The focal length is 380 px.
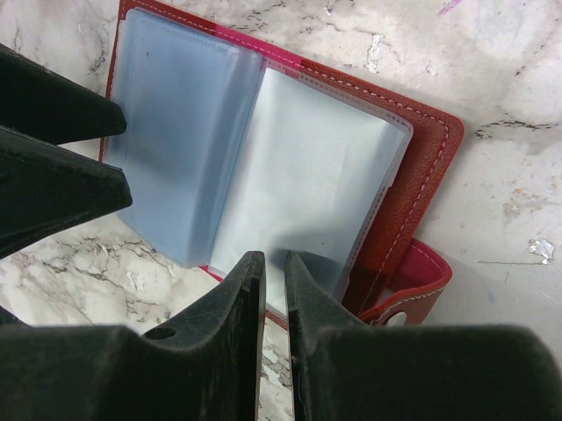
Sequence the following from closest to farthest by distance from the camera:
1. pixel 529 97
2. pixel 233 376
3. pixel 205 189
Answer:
pixel 233 376, pixel 529 97, pixel 205 189

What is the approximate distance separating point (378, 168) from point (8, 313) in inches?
13.55

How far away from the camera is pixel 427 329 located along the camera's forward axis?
0.034 m

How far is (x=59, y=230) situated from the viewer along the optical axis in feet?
0.418

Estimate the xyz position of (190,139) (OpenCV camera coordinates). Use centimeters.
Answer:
(-3.7, -2.9, 15.6)

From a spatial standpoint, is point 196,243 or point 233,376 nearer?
point 233,376

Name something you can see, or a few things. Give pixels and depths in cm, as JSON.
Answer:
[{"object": "sleeve", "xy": [307, 175], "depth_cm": 13.5}]

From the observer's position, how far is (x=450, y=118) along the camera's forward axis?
111 mm

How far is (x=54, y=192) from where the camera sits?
0.119 metres

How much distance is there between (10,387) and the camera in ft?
0.102

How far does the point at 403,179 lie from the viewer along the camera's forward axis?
121mm

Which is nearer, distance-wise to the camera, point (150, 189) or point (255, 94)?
point (255, 94)

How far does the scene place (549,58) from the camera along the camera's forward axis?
100mm

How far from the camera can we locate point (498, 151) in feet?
0.362

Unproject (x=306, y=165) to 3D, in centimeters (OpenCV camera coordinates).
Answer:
(0.9, -1.6, 13.4)

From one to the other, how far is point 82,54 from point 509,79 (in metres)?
0.197

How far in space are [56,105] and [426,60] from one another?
5.73 inches

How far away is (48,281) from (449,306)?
0.264 metres
